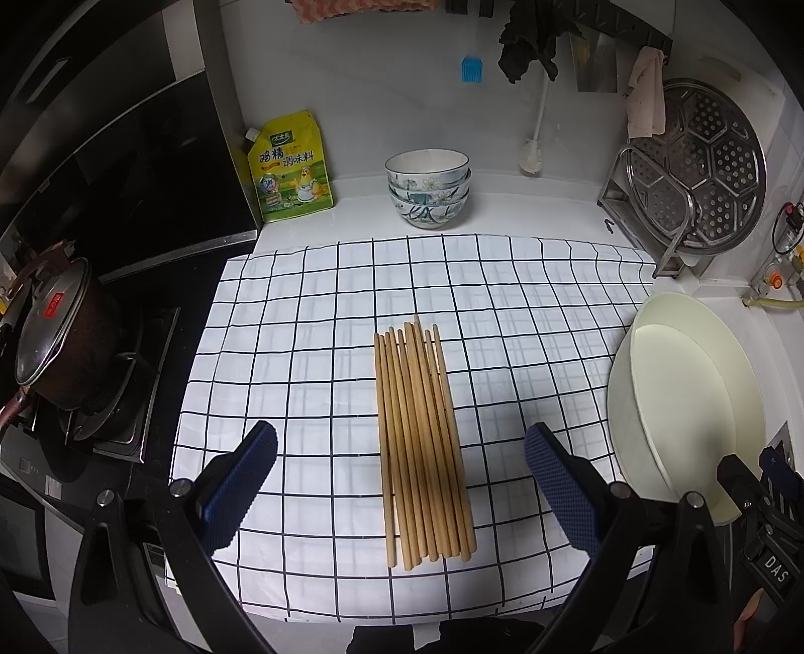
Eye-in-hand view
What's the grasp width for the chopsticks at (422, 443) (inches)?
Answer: Around 2.9 inches across.
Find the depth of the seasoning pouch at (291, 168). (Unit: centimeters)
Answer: Close to 42.0 centimeters.
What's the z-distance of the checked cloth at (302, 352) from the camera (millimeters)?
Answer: The camera is 327 millimeters from the checked cloth at (302, 352).
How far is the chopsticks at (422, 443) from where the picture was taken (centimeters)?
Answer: I'd say 27.0 centimeters.
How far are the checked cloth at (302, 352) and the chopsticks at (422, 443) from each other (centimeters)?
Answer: Approximately 16.2 centimeters.
